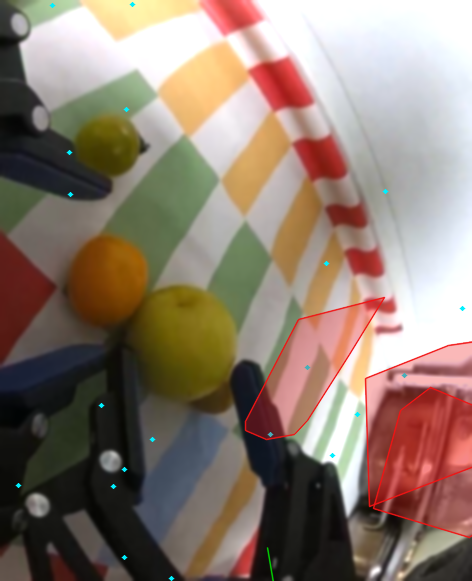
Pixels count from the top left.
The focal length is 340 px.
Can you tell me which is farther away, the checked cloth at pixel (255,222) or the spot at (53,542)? checked cloth at pixel (255,222)
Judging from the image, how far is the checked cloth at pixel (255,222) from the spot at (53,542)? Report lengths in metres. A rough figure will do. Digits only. 0.21
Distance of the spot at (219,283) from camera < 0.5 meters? yes
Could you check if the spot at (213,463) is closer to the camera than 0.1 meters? no
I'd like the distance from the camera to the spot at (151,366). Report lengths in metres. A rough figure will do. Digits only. 0.13
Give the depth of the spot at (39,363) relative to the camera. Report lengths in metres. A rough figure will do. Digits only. 0.09
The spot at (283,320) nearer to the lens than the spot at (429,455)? yes
